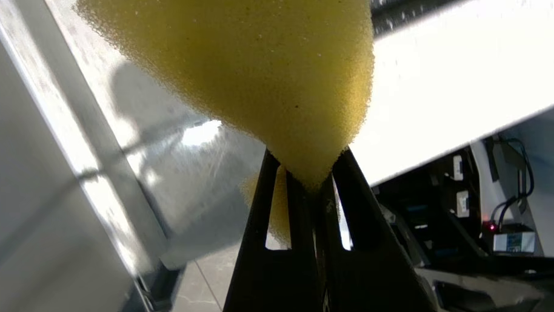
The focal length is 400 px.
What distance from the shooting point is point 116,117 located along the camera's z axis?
29.6 cm

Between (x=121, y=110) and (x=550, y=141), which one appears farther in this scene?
(x=550, y=141)

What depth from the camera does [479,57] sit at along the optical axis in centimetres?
29.3

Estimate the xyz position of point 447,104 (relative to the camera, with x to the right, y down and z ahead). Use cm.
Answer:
(13.0, -4.0, 29.9)

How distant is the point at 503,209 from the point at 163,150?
1.006 meters

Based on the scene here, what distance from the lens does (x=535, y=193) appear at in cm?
103.6

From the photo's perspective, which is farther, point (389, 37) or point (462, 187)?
point (462, 187)

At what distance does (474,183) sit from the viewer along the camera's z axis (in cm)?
102.6

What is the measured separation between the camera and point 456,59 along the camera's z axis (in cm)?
29.2

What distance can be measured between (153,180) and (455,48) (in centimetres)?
24.8

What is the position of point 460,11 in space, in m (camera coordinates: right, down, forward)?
(0.135, -0.106, 0.285)

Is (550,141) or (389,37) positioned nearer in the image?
(389,37)

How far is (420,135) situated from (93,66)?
253mm

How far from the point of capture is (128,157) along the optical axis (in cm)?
29.9

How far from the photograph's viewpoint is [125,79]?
293 mm

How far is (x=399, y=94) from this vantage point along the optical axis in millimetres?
296

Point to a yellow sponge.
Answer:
[248, 36]

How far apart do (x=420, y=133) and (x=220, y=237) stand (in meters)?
0.174
